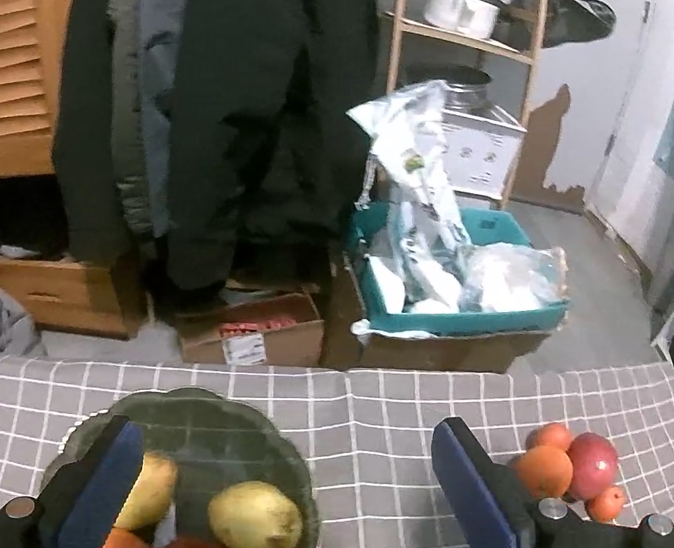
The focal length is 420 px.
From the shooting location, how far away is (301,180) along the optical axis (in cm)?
65.2

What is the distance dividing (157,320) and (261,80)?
2.177ft

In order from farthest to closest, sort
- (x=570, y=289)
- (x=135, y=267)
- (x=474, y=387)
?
1. (x=570, y=289)
2. (x=135, y=267)
3. (x=474, y=387)

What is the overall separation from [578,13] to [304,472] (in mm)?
951

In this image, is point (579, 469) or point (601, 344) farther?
point (601, 344)

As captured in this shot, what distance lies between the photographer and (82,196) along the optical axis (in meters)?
0.545

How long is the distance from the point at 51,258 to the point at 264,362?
1.712 ft

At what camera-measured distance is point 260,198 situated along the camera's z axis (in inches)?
26.35

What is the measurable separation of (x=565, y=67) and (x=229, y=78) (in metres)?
1.572

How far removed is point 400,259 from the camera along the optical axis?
66.0 centimetres

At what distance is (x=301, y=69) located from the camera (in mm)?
539

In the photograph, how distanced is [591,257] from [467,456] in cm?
180.2

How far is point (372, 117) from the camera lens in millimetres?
517

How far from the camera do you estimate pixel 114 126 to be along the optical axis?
0.489m

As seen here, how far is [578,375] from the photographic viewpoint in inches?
19.25

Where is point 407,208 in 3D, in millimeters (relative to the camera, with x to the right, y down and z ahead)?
(103, -95, 604)

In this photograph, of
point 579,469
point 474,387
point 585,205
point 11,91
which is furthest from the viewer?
point 585,205

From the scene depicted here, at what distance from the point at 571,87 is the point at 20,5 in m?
1.851

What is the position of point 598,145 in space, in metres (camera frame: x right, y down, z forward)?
(1.232, -0.613, 1.636)

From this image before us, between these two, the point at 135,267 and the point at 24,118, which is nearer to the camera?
the point at 24,118

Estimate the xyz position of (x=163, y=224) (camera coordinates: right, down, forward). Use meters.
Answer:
(-0.252, -0.076, 0.578)

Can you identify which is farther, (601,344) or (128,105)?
(601,344)

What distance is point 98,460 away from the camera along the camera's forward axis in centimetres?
7.6
